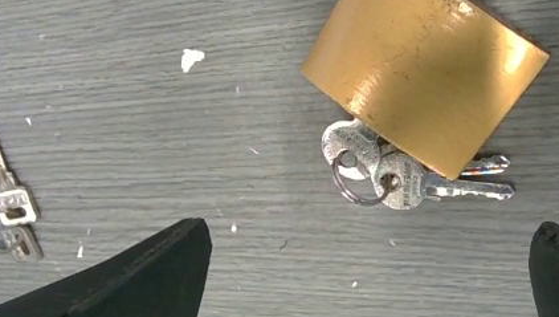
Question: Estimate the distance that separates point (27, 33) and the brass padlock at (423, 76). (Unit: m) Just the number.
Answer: 0.155

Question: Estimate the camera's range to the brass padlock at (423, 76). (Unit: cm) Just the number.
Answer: 15.1

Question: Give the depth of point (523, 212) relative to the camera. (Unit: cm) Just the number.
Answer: 16.7

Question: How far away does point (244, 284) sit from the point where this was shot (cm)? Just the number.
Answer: 22.5

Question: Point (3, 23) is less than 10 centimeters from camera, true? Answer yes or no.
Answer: no

